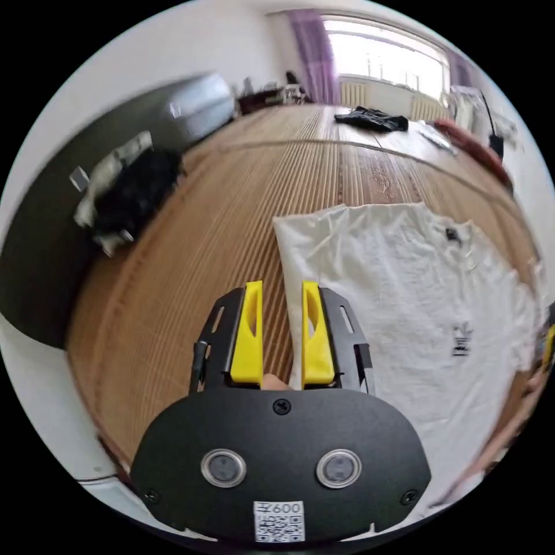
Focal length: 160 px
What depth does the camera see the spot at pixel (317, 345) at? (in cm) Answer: 8 centimetres
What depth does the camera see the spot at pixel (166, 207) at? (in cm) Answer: 49 centimetres
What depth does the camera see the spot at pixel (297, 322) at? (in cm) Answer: 25 centimetres
